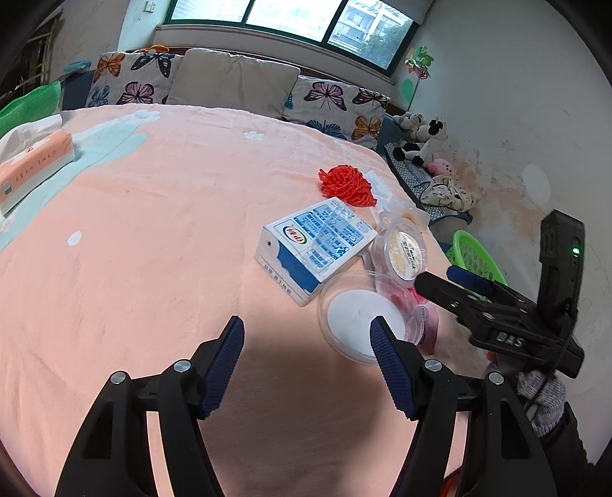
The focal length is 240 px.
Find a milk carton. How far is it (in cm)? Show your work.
Location: (313, 244)
Opposite edges: (288, 215), (339, 271)
Size in pixels = sqrt((339 - 288)^2 + (271 - 215)^2) = 76 px
Actual size: about 6.5 cm
Distance from the camera = focal length * actual size / size in pixels = 240 * 6.5 / 76 = 20.5 cm
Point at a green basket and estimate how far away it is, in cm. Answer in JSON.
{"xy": [466, 252], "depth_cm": 45.3}
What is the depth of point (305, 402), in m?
0.146
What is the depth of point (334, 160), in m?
0.434
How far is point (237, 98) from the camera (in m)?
0.856
